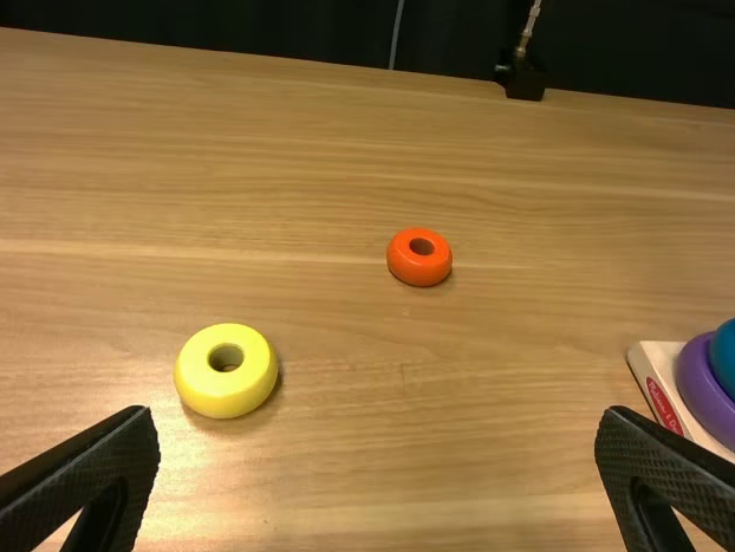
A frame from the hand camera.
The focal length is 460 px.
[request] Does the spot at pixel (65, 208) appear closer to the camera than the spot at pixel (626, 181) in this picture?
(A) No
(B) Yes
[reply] B
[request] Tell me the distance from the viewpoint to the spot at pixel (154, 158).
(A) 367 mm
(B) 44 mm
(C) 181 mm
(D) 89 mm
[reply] A
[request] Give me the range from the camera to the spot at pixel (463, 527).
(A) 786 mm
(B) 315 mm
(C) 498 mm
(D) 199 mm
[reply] D
